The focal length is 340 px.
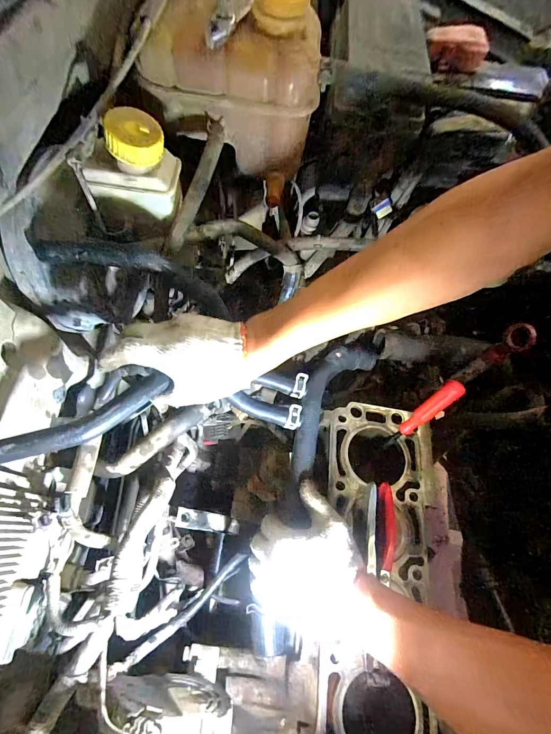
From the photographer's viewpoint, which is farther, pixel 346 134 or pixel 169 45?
pixel 346 134

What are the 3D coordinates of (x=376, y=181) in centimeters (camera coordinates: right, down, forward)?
(13.0, -23.8, 50.0)

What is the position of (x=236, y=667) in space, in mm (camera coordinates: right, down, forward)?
(-53, 406, 401)

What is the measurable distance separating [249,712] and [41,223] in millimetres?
595

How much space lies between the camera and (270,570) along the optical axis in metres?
0.356

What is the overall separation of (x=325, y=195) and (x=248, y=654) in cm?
65.0

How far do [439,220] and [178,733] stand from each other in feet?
1.618

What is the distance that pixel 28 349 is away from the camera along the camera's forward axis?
363mm

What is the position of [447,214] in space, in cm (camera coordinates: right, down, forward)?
(13.9, -11.9, 30.9)

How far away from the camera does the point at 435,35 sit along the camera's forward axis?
53.6 centimetres

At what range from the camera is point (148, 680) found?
12.30 inches

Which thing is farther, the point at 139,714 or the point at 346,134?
the point at 346,134

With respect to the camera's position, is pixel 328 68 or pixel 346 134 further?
pixel 346 134

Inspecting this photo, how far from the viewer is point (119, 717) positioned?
0.251 meters

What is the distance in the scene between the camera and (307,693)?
346 mm

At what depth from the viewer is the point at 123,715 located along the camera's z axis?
9.97 inches

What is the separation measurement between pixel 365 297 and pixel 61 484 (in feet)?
1.550

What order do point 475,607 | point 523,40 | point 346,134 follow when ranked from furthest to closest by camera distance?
point 523,40 → point 475,607 → point 346,134

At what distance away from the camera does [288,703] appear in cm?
35.5

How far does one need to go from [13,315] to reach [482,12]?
0.809m

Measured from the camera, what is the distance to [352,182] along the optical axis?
508mm

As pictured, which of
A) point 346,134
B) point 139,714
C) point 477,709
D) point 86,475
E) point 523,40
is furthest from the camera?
point 523,40

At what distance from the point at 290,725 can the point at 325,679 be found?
0.082m
